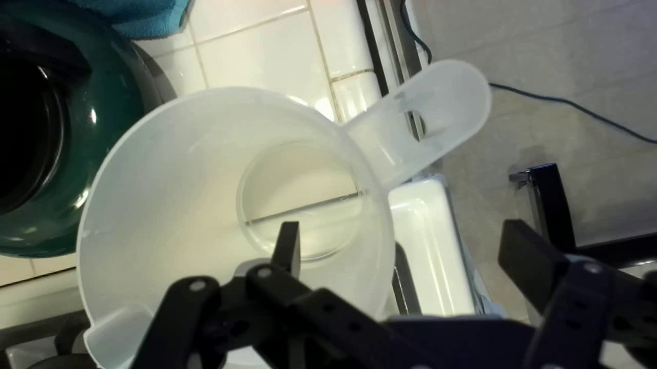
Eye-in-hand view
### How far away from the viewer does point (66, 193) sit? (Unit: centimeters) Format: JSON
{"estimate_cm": 28.0}

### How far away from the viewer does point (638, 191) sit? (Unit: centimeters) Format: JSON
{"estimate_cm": 119.3}

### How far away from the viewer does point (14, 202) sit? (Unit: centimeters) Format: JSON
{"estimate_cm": 26.3}

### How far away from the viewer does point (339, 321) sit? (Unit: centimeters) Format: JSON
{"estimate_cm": 8.6}

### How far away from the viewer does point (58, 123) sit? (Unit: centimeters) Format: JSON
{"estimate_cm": 26.5}

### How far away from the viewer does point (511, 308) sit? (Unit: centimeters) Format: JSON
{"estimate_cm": 125.4}

